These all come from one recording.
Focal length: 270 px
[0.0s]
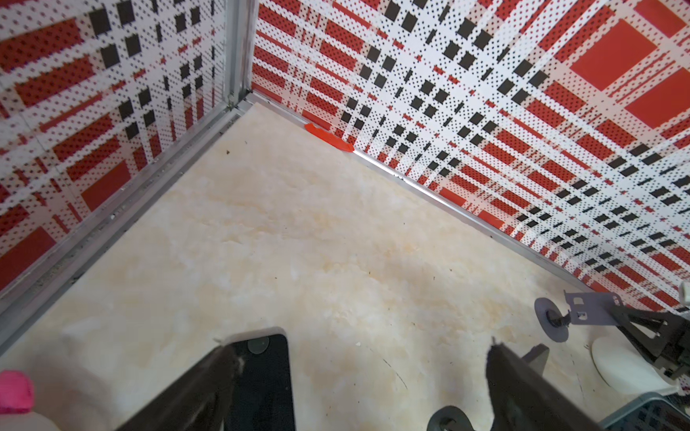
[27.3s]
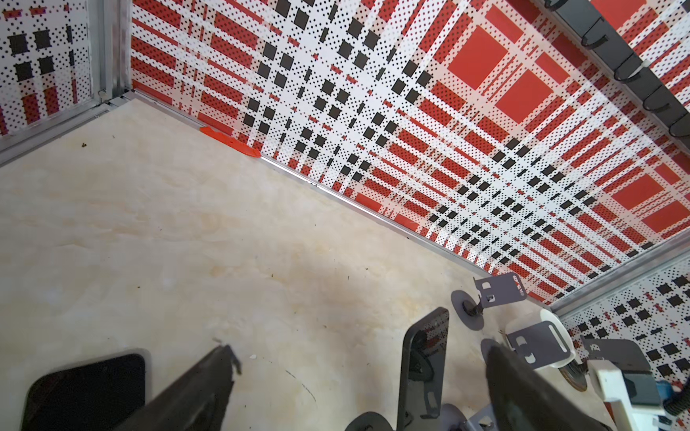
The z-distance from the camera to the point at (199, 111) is 0.54 meters.
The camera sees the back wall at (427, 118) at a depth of 0.51 meters.
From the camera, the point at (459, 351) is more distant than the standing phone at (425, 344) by 0.24 meters.
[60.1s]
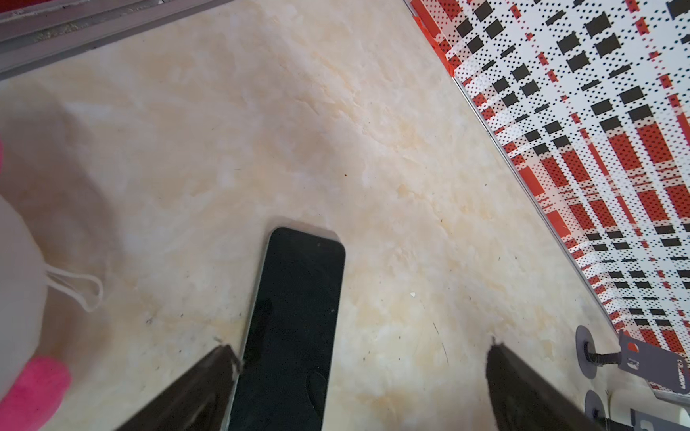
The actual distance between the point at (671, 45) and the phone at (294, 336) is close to 0.54 meters.
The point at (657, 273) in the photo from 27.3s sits 0.63 meters from the camera.
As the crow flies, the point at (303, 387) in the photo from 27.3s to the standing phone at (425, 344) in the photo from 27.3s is 0.17 meters.
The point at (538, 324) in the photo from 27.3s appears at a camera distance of 0.47 meters.
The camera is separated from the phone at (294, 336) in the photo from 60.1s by 0.21 meters.
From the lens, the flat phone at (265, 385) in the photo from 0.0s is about 0.31 meters away.
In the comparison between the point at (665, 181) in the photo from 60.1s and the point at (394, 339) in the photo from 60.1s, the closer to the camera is the point at (394, 339) in the photo from 60.1s.
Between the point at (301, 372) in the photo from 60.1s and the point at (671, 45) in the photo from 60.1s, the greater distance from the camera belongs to the point at (671, 45) in the photo from 60.1s.
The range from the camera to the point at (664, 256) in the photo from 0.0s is 0.57 meters.
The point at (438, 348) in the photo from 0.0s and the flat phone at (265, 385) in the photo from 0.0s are 0.26 meters apart.
